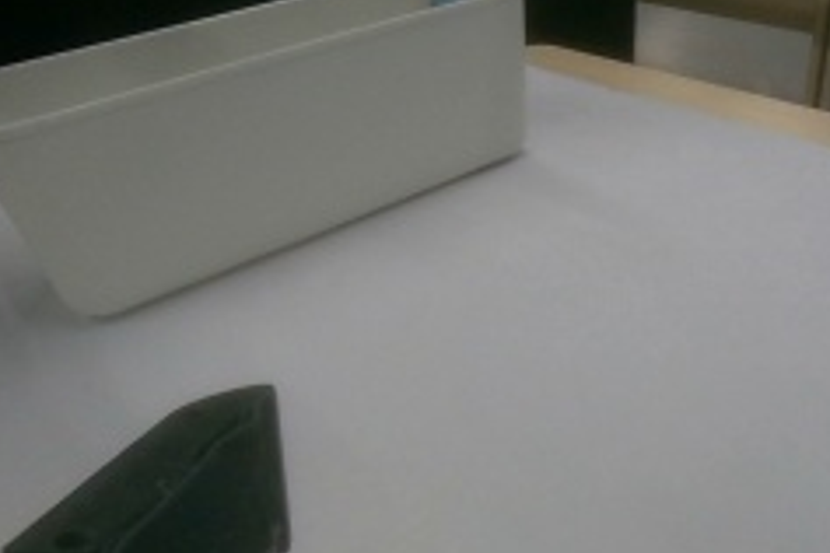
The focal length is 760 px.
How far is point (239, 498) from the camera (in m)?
0.079
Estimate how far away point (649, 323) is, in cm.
31.6
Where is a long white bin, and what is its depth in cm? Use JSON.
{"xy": [183, 145], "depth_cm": 33.1}
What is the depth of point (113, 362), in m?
0.326
